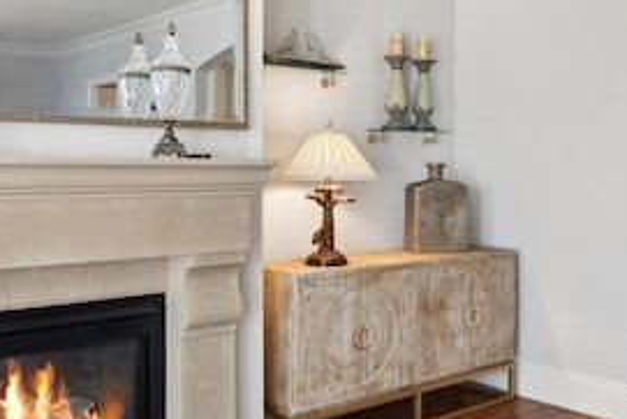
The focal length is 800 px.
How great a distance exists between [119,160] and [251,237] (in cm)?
70

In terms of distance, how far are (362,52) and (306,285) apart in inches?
55.4

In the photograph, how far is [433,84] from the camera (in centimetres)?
449

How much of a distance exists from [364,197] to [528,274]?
3.26 feet

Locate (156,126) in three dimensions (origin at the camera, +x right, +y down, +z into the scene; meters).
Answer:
(-0.57, -0.30, 2.92)

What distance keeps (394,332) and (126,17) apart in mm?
1825

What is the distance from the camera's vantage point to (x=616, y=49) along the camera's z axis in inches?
153

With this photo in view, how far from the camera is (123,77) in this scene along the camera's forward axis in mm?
2865

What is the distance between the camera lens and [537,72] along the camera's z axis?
13.9ft

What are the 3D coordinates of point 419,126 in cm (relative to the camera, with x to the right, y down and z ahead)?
(58, -46, 435)

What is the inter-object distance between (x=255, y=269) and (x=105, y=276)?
649 millimetres

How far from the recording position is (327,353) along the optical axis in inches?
136

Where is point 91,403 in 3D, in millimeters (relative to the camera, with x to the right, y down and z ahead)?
(-786, 688, 2879)

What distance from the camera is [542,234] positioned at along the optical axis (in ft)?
13.9

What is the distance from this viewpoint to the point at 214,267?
9.66ft

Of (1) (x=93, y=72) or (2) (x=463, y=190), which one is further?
(2) (x=463, y=190)

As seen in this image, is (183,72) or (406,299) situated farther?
(406,299)

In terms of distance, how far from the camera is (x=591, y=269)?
4.04 metres

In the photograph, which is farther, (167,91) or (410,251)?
(410,251)

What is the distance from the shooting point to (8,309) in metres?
2.60

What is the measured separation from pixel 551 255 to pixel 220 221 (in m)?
2.06
